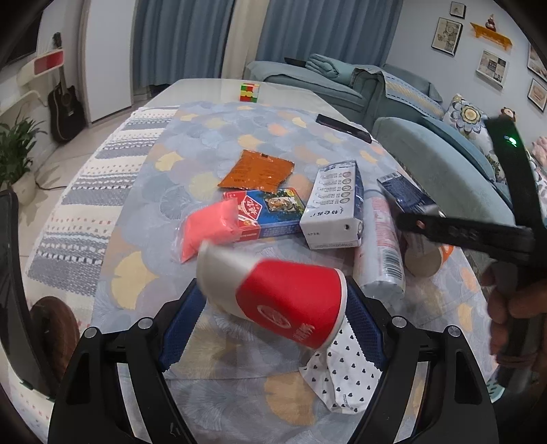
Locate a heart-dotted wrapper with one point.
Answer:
(345,375)

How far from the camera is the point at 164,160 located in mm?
281

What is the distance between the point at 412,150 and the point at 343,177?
96.1cm

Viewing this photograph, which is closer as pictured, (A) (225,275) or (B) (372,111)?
(A) (225,275)

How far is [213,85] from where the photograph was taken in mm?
699

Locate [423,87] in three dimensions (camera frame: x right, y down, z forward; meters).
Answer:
(1.384, -1.291, 1.254)

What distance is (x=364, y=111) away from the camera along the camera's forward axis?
1.182 m

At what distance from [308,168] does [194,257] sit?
0.234 meters

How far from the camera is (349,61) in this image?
1.705 metres

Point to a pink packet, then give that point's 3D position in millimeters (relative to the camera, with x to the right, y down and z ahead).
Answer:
(208,232), at (-57, 5, 175)

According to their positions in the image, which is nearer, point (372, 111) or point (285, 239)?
point (285, 239)

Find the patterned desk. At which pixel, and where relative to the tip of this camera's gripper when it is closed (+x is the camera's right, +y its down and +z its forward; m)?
(239, 143), offset (-0.061, -0.181, 0.216)

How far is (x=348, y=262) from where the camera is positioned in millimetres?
217

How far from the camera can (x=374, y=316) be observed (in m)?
0.077

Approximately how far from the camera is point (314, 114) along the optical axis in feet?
1.805

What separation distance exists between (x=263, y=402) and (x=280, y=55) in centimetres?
237.8

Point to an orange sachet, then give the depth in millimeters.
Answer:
(258, 170), 285 millimeters

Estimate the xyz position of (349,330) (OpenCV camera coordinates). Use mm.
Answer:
(65, 89, 157)

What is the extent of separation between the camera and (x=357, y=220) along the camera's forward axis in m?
0.180

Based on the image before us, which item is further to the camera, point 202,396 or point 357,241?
point 357,241

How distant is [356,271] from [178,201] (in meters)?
0.206

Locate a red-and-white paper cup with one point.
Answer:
[273, 300]
